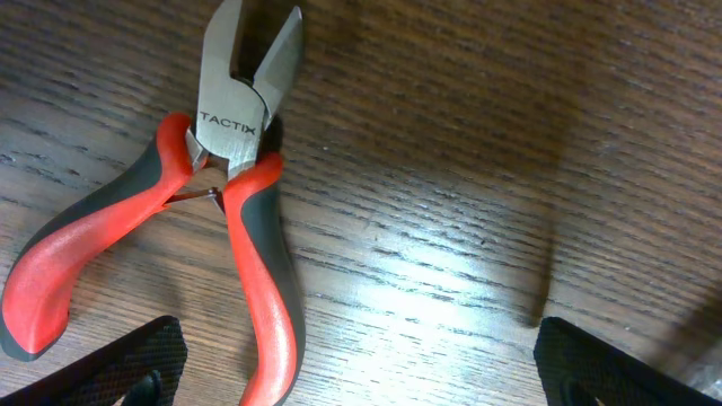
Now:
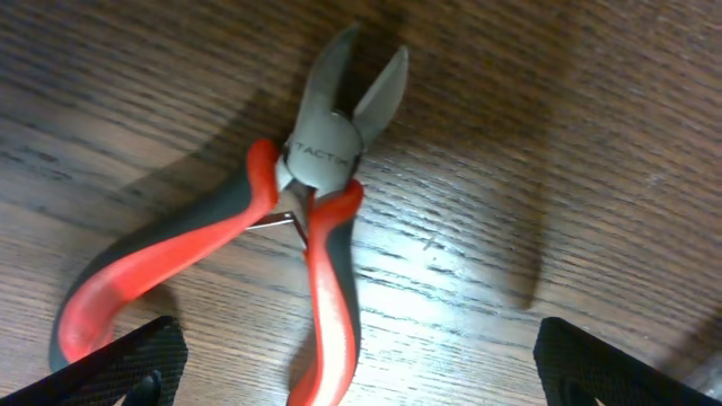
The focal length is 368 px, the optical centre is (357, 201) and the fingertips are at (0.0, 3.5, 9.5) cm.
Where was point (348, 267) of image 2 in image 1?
[280, 247]
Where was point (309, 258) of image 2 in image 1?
[230, 235]
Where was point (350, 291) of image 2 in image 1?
[284, 272]
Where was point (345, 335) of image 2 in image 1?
[282, 321]
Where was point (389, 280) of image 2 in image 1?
[333, 262]
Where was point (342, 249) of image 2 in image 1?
[263, 225]
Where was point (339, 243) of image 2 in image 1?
[257, 217]
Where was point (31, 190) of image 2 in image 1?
out of view
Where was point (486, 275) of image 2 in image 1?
[434, 257]
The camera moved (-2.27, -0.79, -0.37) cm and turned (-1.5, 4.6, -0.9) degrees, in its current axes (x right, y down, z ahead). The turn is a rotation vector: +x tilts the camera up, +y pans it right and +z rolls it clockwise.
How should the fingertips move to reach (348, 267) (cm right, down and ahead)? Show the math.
In image 1: (280, 247)
Lens distortion: small
Without the rotation = (280, 247) rotated by (1.5, -4.6, 0.9) degrees = (248, 237)
Disparity in x = 248 - 348 = -100 px
Pixels from centre = 248 - 357 = -109 px
Depth = (focal length * move right - pixels from centre * move ahead) / disparity = (368 * (-2.27) - (-109) * (-0.37)) / (-100) = (-835.36 - 40.33) / (-100) = -875.69 / (-100) = 8.8 cm
Right of the camera = (x - centre x) * depth / focal length = (348 - 357) * 8.8 / 368 = -0.2 cm
Down from the camera = (y - centre y) * depth / focal length = (267 - 201) * 8.8 / 368 = 1.6 cm
From the fingertips = (right, down, depth) - fingertips = (-0.2, 1.6, 8.8) - (0.0, 3.5, 9.5) = (-0.2, -1.9, -0.7) cm
Would closing now pinch that exact spot? no
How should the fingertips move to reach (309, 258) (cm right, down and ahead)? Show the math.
In image 1: (230, 235)
Lens distortion: small
Without the rotation = (230, 235) rotated by (1.5, -4.6, 0.9) degrees = (196, 224)
Disparity in x = 196 - 309 = -113 px
Pixels from centre = 196 - 357 = -161 px
Depth = (focal length * move right - pixels from centre * move ahead) / disparity = (368 * (-2.27) - (-161) * (-0.37)) / (-113) = (-835.36 - 59.57) / (-113) = -894.93 / (-113) = 7.9 cm
Right of the camera = (x - centre x) * depth / focal length = (309 - 357) * 7.9 / 368 = -1.0 cm
Down from the camera = (y - centre y) * depth / focal length = (258 - 201) * 7.9 / 368 = 1.2 cm
From the fingertips = (right, down, depth) - fingertips = (-1.0, 1.2, 7.9) - (0.0, 3.5, 9.5) = (-1.0, -2.3, -1.6) cm
Would closing now pinch that exact spot? no
